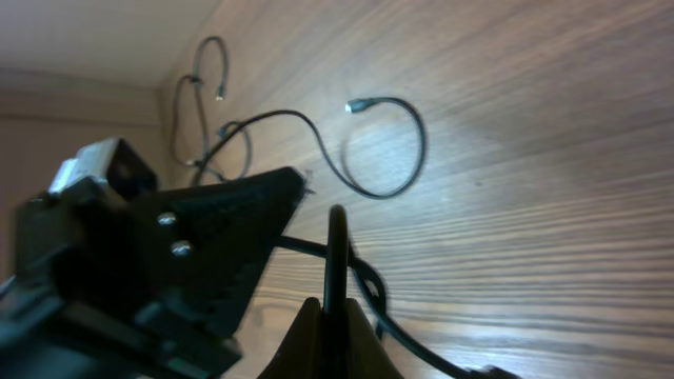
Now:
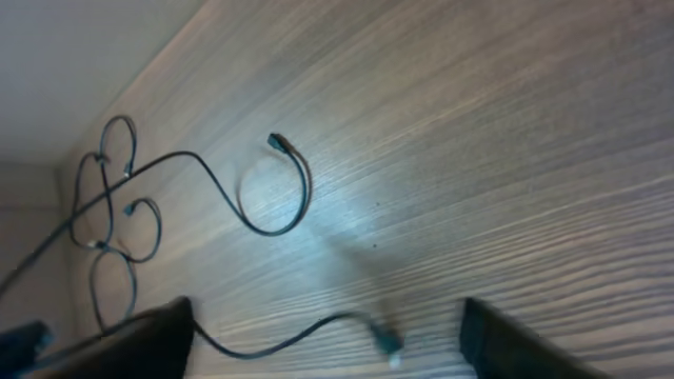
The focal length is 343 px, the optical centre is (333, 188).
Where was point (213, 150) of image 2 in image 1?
[305, 71]
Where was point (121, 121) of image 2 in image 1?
[213, 42]
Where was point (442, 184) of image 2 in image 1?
[577, 118]
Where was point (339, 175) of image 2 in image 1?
[444, 103]
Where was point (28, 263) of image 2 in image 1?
hidden
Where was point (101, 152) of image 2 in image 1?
[196, 74]
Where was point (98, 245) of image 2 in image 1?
[195, 164]
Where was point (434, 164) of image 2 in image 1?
[570, 93]
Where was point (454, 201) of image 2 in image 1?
[590, 139]
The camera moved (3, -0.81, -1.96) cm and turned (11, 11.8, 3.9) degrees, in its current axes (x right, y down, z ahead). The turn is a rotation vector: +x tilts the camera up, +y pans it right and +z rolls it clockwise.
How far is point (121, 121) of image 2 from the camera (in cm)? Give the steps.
Same point in image 1: (213, 42)
Lens distortion: small
With the camera's turn undone = (213, 42) rotated by (-11, -11.8, -3.9) degrees = (129, 115)
Parallax in x = 129 - 121 = 8 px, too small to triangulate
Depth by eye: about 70.4 cm
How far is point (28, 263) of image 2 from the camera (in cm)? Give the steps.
Same point in image 1: hidden, so can't triangulate
Depth by eye: about 77.0 cm
